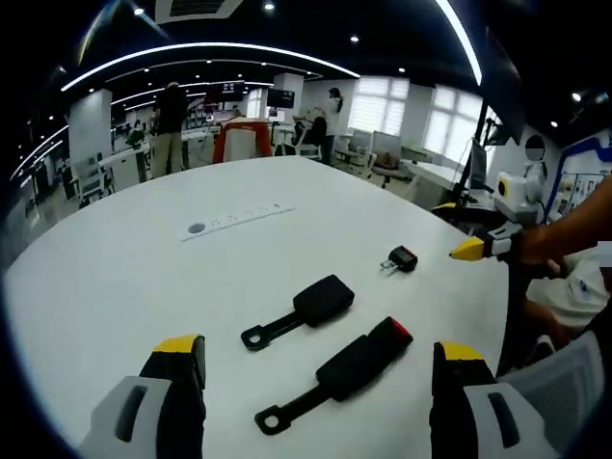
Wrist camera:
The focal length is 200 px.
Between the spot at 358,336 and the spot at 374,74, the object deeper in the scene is the spot at 374,74.
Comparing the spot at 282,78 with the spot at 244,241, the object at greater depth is the spot at 282,78.
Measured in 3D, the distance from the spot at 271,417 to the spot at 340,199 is 61.2 centimetres.
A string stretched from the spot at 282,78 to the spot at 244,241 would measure 663.8 centimetres.
